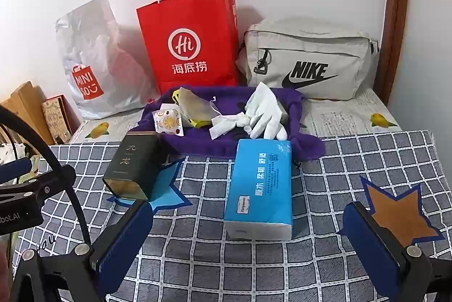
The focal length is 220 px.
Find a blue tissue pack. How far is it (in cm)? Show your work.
Position in the image: (258, 206)
Edge pixels: (229, 188), (291, 190)
Apparent size = √((291 - 229)² + (190 - 188)²) = 62 px
True size ≈ 8.5 cm
Depth = focal length × true size / apparent size = 220 × 8.5 / 62 = 30.2 cm
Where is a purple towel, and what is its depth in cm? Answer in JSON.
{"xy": [230, 101], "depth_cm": 56.6}
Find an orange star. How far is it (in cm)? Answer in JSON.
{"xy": [399, 214], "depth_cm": 29.5}
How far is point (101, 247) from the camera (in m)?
0.064
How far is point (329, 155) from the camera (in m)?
0.407
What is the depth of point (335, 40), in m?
0.503
